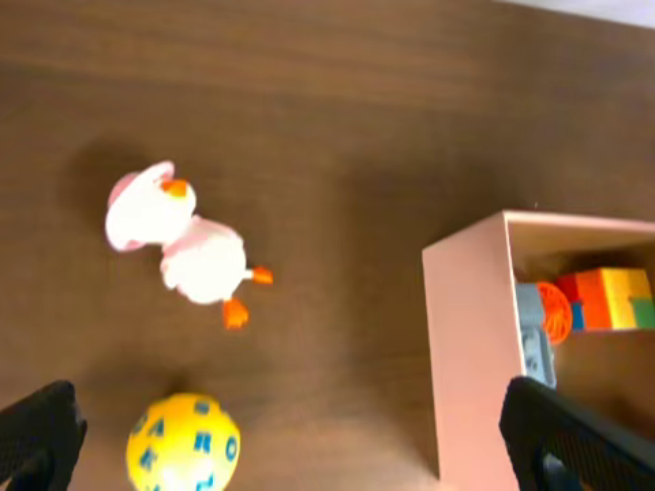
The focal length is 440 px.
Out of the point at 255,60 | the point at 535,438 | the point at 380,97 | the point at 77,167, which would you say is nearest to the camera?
the point at 535,438

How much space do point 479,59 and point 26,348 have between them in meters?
0.486

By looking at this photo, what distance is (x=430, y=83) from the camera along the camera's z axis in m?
0.445

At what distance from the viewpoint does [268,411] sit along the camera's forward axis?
319 mm

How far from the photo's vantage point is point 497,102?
1.524 feet

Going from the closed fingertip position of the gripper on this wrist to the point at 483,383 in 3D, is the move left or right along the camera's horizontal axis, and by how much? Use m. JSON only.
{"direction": "right", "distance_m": 0.111}

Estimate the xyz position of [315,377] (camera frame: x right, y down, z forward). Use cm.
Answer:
(-0.9, 10.0, 33.7)

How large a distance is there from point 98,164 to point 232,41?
0.163 metres

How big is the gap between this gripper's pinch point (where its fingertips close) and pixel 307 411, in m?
0.250

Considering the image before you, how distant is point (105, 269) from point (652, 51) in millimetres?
658

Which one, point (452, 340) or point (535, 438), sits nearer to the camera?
point (535, 438)

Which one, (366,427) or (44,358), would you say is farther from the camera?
(366,427)

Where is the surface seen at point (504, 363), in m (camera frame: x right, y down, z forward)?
(0.110, 0.074, 0.284)

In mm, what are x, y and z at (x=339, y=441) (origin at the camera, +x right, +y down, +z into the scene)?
(8, 146, 330)

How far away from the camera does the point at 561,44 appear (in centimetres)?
51.7

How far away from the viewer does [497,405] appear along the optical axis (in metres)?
0.288

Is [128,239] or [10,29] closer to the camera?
[128,239]

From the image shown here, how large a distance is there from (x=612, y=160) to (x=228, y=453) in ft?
1.578

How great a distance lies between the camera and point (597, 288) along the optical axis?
1.248 ft

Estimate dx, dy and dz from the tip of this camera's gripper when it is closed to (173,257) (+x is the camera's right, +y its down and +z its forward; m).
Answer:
(-0.093, -0.026, 0.188)

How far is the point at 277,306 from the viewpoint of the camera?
0.342 m

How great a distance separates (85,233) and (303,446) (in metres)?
0.223

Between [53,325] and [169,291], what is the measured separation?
0.263 ft

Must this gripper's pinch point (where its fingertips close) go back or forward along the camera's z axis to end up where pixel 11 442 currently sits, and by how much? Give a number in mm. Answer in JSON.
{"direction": "back", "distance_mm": 26}

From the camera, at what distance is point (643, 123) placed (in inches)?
20.51

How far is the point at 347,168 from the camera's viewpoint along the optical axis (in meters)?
0.392

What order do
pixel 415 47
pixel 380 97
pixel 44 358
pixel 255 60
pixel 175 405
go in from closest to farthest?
1. pixel 175 405
2. pixel 44 358
3. pixel 255 60
4. pixel 380 97
5. pixel 415 47
